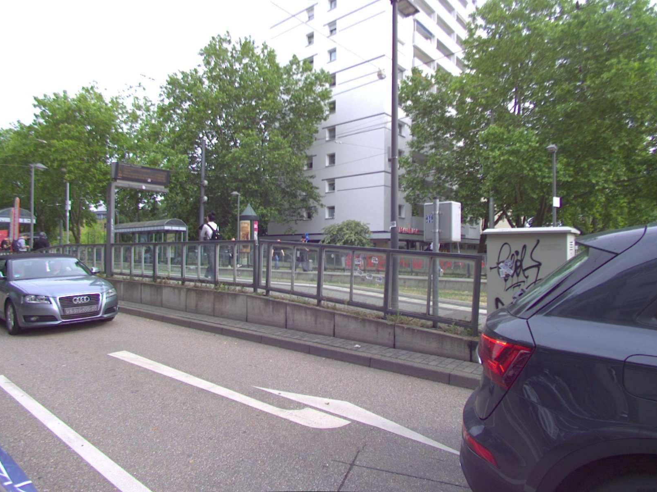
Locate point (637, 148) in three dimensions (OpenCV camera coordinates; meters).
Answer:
(20.28, -6.24, 27.63)

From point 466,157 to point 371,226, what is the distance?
34.6ft

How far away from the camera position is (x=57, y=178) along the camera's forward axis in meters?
44.0

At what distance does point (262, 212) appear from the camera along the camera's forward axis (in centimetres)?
3598

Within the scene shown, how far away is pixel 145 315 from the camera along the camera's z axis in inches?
339

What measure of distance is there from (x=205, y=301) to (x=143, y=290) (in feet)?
8.61

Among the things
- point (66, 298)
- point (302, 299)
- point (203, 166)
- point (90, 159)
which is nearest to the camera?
point (302, 299)

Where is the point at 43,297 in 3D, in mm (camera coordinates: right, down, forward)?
(-5065, 882, 7125)

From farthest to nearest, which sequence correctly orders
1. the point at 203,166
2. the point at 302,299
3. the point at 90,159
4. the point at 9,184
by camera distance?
the point at 9,184 > the point at 90,159 > the point at 203,166 > the point at 302,299

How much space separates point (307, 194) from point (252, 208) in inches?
235

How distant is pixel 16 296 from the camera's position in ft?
23.5

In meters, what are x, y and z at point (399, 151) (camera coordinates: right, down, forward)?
(0.99, -1.27, 5.74)

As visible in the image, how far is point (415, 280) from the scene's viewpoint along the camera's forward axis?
14842mm

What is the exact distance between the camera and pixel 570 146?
26.3m

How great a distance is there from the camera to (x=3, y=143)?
4932 cm

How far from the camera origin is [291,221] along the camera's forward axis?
155 feet

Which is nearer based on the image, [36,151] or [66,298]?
[66,298]

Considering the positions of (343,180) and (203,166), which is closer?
(203,166)

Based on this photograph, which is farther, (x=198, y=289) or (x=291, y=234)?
(x=291, y=234)

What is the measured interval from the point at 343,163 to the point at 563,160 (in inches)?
854

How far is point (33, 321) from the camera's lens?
704cm

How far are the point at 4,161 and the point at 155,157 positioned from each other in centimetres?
2647

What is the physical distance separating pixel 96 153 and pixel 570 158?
40540 millimetres
